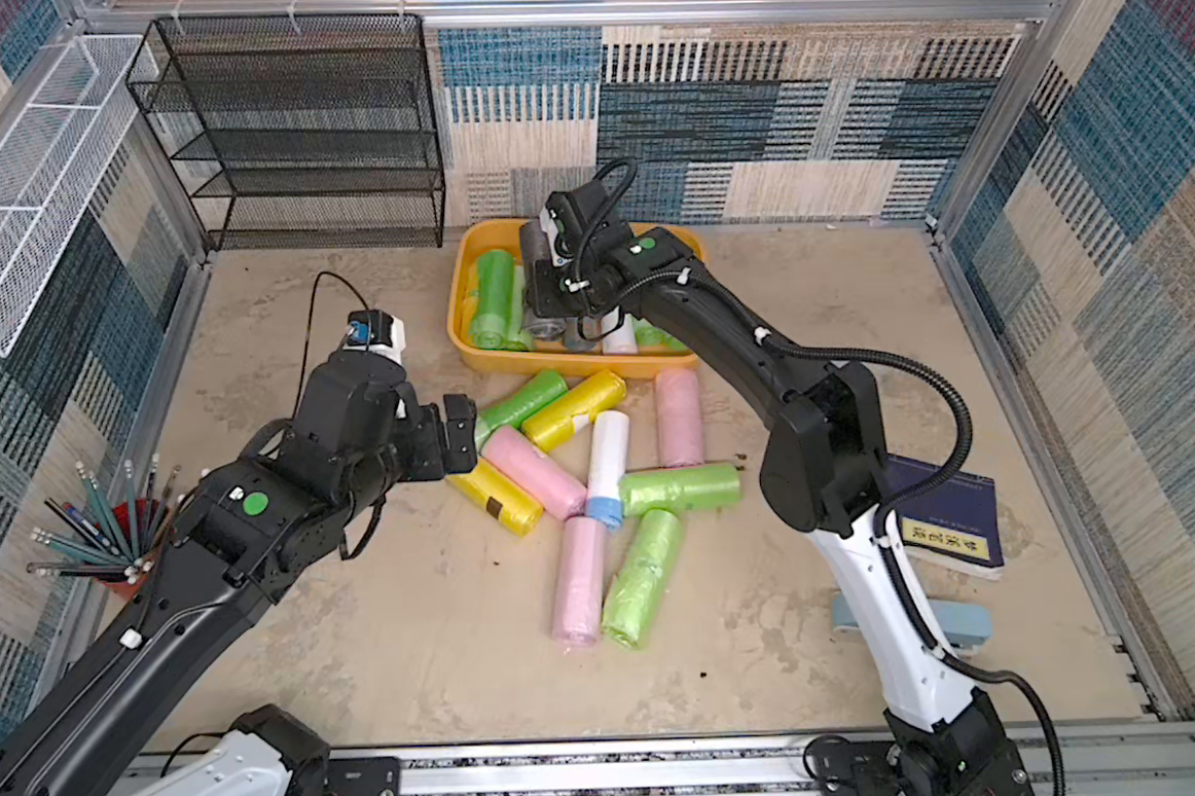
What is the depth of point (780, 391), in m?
0.624
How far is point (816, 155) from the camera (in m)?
1.177
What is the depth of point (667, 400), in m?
1.004
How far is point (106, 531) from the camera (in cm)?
81.6
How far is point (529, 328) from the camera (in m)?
0.983
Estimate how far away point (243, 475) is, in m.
0.523
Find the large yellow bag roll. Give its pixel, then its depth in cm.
(468, 297), 109.4 cm
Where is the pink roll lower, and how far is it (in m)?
(581, 540), 0.891 m
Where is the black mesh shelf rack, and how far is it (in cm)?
(292, 122), 111.3 cm
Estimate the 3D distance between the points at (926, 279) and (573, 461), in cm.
63.3
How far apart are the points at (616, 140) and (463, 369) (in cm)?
40.6
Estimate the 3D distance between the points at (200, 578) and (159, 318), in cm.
80.0
